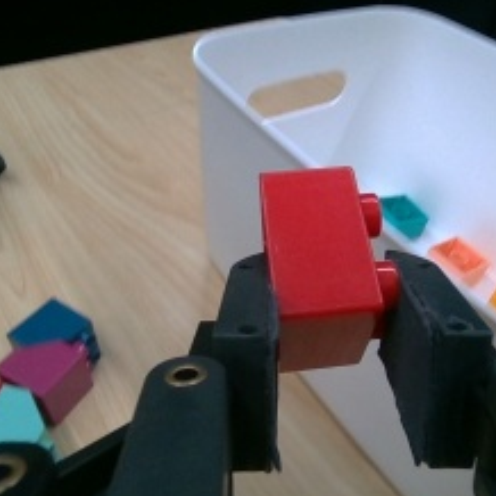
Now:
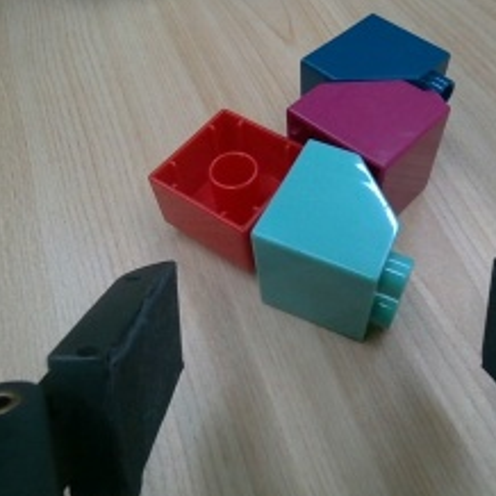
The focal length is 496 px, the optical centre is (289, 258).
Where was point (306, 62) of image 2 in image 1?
[10, 337]
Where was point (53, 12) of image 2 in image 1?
out of view
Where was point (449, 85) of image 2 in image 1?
[90, 336]
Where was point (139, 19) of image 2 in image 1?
out of view
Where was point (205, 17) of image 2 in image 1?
out of view
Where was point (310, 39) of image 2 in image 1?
[35, 294]
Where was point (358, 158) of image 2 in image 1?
[28, 393]
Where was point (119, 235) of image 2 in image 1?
out of view
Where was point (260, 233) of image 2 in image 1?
out of view
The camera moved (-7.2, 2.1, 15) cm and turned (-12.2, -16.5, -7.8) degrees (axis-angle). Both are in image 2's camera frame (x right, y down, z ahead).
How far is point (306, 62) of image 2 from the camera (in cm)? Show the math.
In image 1: (10, 337)
Lens distortion: small
Without the rotation = (10, 337) rotated by (12.2, 16.5, 7.8) degrees = (176, 202)
Disparity in y = 202 - 62 = 140 px
Pixels from centre = 202 - 258 = -56 px
Depth = (focal length * move down - pixels from centre * move ahead) / disparity = (496 * 2.1 - (-56) * 15) / 140 = (1041.6 - (-840)) / 140 = 1881.6 / 140 = 13.4 cm
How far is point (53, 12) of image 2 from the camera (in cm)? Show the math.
In image 1: out of view, so can't triangulate
Depth ≈ 20.7 cm
